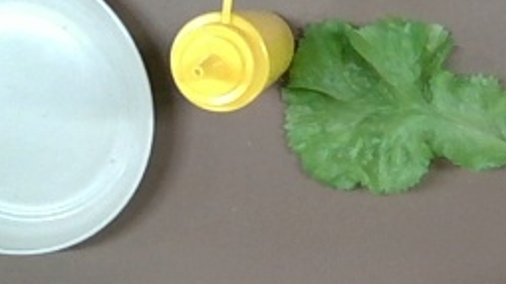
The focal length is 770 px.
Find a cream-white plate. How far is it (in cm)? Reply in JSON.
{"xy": [4, 92], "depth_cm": 51.3}
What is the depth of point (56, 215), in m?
0.524
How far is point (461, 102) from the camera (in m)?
0.493
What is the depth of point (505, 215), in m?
0.518
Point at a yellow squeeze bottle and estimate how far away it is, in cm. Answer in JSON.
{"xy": [229, 52], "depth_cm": 35.3}
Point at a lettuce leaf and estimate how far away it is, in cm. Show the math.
Location: (374, 106)
Edge pixels: (406, 20), (411, 187)
Apparent size = √((411 - 406)² + (187 - 20)²) = 167 px
Physical size ≈ 10.4 cm
Depth = focal length × physical size / apparent size = 770 × 10.4 / 167 = 48.0 cm
